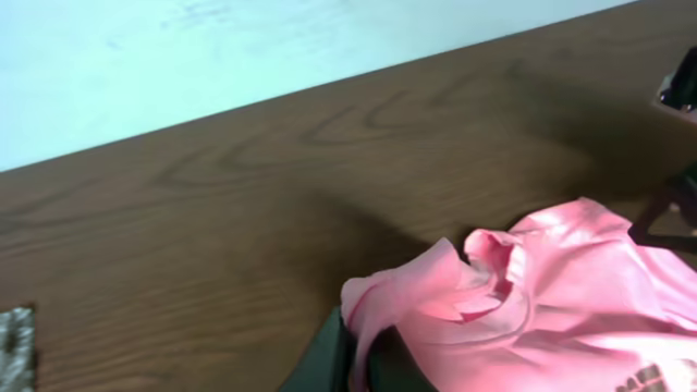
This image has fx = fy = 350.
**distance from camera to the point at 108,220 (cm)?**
About 43 centimetres.

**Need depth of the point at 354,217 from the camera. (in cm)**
About 42 centimetres.

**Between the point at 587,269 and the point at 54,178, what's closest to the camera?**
The point at 587,269.

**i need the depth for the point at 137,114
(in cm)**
About 49 centimetres.

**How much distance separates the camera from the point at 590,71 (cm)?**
About 53 centimetres.

